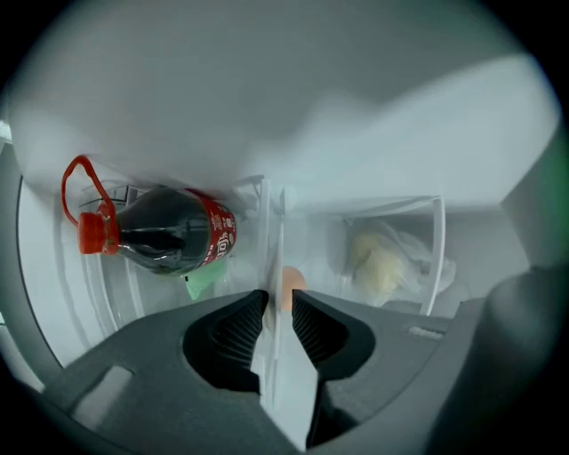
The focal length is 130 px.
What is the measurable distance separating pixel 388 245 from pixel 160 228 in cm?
37.6

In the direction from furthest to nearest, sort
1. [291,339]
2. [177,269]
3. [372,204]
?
[291,339] → [372,204] → [177,269]

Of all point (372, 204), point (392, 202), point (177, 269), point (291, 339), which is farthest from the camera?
point (291, 339)

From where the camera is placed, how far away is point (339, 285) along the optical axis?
0.386 meters

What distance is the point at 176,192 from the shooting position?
0.417 ft

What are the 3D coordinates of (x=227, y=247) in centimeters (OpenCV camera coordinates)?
(-8.7, 3.3, 19.8)

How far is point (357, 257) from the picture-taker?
0.313m

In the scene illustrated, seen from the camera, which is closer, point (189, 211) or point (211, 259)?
point (189, 211)

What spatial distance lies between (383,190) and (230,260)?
0.411m

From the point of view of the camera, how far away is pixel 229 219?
208 millimetres

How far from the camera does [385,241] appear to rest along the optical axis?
260 mm

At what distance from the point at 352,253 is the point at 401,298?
0.166m

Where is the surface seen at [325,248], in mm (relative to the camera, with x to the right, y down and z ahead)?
(125, 65, 384)

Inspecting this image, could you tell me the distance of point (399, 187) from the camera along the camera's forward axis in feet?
0.357

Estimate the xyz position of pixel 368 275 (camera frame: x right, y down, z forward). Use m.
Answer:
(0.187, 0.107, 0.257)

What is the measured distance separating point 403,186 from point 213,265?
360mm

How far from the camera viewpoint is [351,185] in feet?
0.426

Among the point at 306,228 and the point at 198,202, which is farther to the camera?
the point at 306,228

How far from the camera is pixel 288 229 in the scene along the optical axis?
38.4cm

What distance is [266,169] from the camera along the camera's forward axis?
0.382 feet

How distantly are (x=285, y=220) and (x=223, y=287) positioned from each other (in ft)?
0.916

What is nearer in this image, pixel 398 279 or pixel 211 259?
pixel 211 259

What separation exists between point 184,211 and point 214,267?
0.210m
